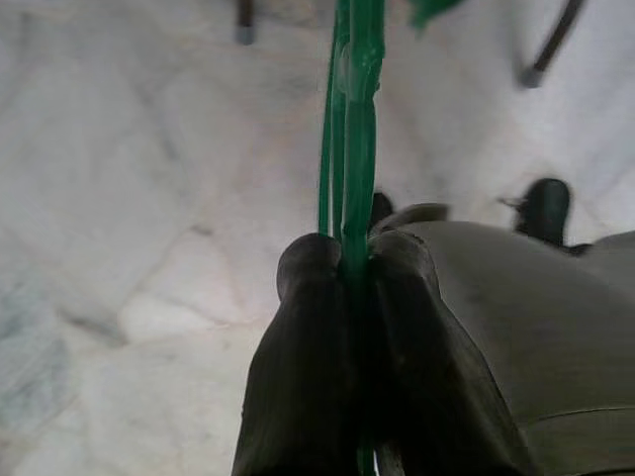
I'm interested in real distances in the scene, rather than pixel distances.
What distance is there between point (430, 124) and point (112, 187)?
472 mm

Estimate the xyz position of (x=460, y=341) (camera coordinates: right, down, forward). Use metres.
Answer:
(0.024, 0.017, 0.068)

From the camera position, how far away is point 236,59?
0.559 meters

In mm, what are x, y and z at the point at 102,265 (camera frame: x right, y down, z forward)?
(-333, 42, 630)

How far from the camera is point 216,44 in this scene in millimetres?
557

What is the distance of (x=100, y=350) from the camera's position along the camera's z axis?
657 millimetres

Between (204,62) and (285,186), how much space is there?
0.204 metres

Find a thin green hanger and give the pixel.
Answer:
(354, 115)

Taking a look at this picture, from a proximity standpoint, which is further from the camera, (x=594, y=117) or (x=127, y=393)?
(x=127, y=393)

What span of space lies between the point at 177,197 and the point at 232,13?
0.266 meters

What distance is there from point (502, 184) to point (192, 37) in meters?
0.482

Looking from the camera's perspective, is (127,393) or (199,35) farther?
(127,393)

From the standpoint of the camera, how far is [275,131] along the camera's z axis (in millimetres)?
579

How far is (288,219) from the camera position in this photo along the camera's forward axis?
1.987ft

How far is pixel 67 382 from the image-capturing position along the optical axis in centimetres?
66.7

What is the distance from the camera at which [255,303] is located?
63.4cm

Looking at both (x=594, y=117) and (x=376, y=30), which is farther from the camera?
(x=594, y=117)

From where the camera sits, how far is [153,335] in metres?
0.650
